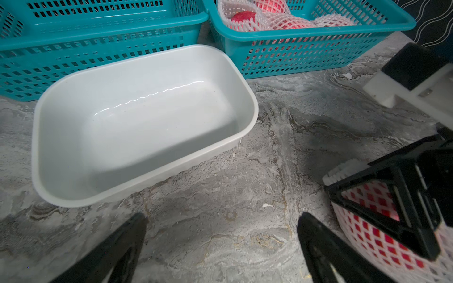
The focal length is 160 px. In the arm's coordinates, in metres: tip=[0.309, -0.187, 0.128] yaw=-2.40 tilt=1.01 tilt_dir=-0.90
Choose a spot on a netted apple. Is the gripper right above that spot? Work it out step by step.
Netted apple: pixel (382, 235)
Where the gripper would land: (213, 229)
Error right in the picture ≈ 0.167 m
Error up in the picture ≈ -0.008 m
Picture right, in the arm's axes = (cos(yaw), sin(yaw)) = (cos(-2.40), sin(-2.40)) = (-0.737, -0.675)
Picture up, in the arm's axes = (-sin(yaw), cos(yaw)) = (0.675, -0.737)
Move = error right × picture right + error up × picture up = 0.167 × (-0.737, -0.675) + (-0.008) × (0.675, -0.737) = (-0.128, -0.107) m
Target = tip + move = (0.309, -0.187) + (-0.128, -0.107) = (0.181, -0.294) m
Length of the move = √((-0.128)² + (-0.107)²) = 0.167 m
Lined up (within 0.02 m)? 0.167 ≥ 0.02, so no
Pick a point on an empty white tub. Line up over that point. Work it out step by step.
Empty white tub: pixel (245, 93)
Where the gripper would land: (213, 229)
Error right in the picture ≈ 0.038 m
Error up in the picture ≈ 0.154 m
Picture right, in the arm's axes = (cos(yaw), sin(yaw)) = (cos(-2.40), sin(-2.40)) = (-0.737, -0.675)
Picture up, in the arm's axes = (-sin(yaw), cos(yaw)) = (0.675, -0.737)
Move = error right × picture right + error up × picture up = 0.038 × (-0.737, -0.675) + 0.154 × (0.675, -0.737) = (0.076, -0.139) m
Target = tip + move = (0.309, -0.187) + (0.076, -0.139) = (0.385, -0.326) m
Length of the move = √(0.076² + (-0.139)²) = 0.158 m
Lined up already (within 0.02 m)? 0.158 ≥ 0.02, so no
